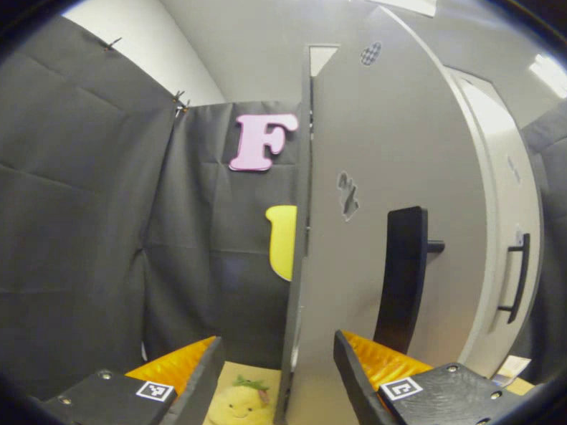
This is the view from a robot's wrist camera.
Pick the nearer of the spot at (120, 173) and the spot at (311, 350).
spot at (311, 350)
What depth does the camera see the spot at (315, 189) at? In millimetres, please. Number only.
339
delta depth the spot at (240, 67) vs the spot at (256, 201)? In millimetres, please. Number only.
1238
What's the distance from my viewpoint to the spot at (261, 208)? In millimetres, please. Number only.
912
